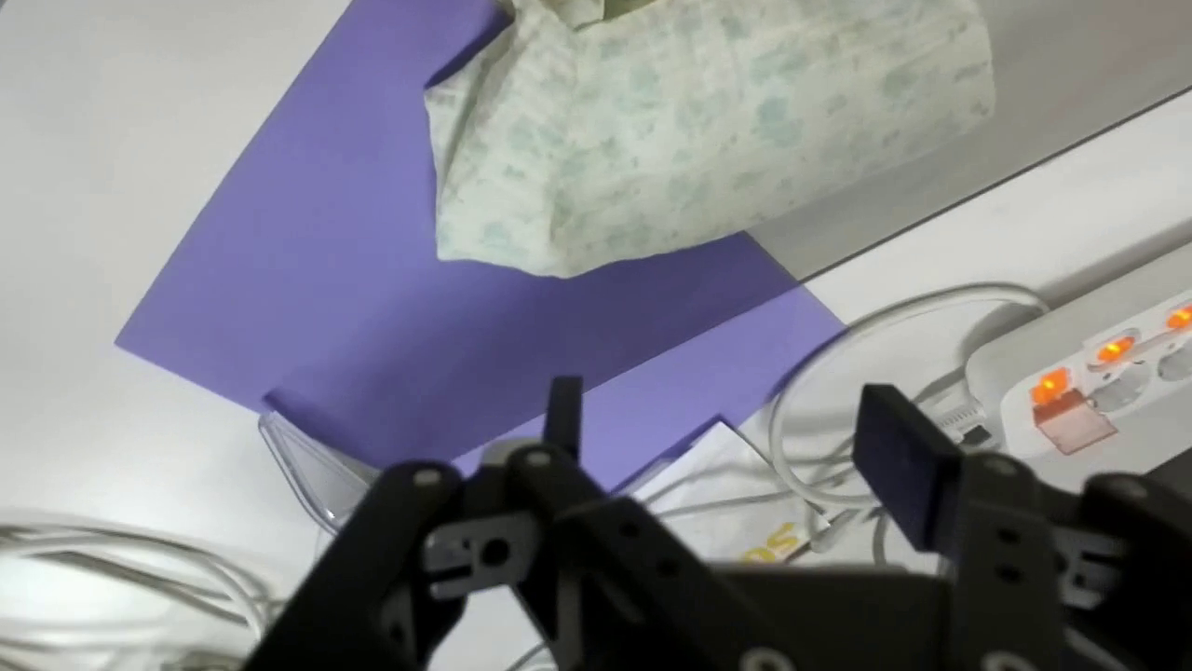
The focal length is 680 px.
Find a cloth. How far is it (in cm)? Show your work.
Location: (639, 131)
Edges: (432, 138), (953, 138)
Size in the image = 953 - 432 = 521 px
True size ≈ 26.8 cm
Distance from the camera = focal length × true size / size in the image = 680 × 26.8 / 521 = 35.0 cm
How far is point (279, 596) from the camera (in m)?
0.486
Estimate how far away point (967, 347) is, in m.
0.446
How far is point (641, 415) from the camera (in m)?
0.438
